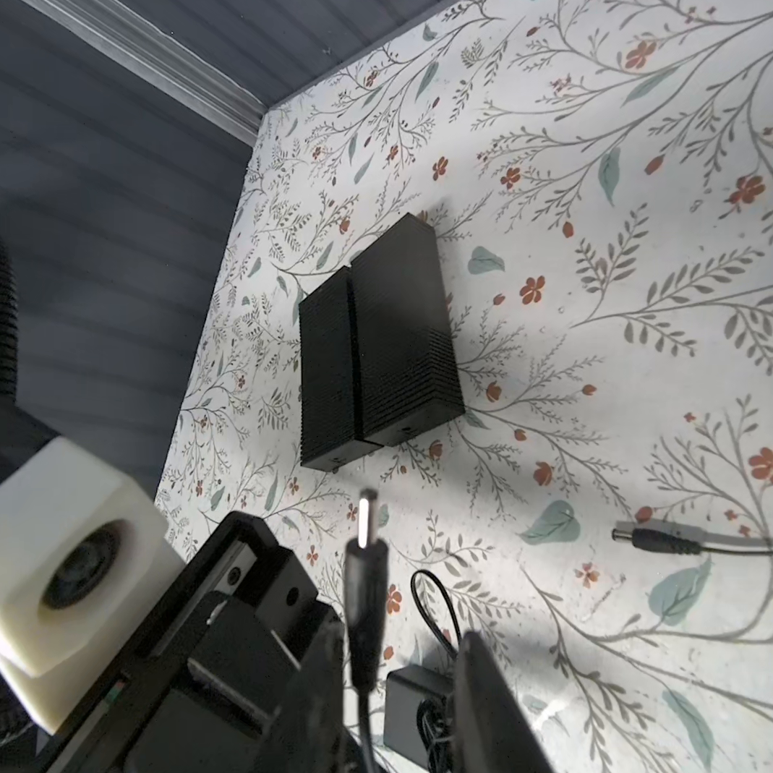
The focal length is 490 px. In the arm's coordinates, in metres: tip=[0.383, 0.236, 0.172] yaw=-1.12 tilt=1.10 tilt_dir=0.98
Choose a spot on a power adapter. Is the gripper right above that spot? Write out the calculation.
Power adapter: at (411, 683)
Spot straight below the gripper: (668, 627)
Offset right in the picture ≈ -0.133 m
Offset up in the picture ≈ -0.028 m
Picture right, in the arm's axes = (cos(yaw), sin(yaw)) = (cos(-1.12), sin(-1.12)) = (0.436, -0.900)
Picture up, in the arm's axes = (-sin(yaw), cos(yaw)) = (0.900, 0.436)
Move = offset right × picture right + offset up × picture up = -0.133 × (0.436, -0.900) + (-0.028) × (0.900, 0.436) = (-0.083, 0.107) m
Goal = tip + move = (0.383, 0.236) + (-0.083, 0.107) = (0.300, 0.343) m
Distance to move = √((-0.083)² + 0.107²) = 0.135 m
Lined up (within 0.02 m)? 0.135 ≥ 0.02, so no
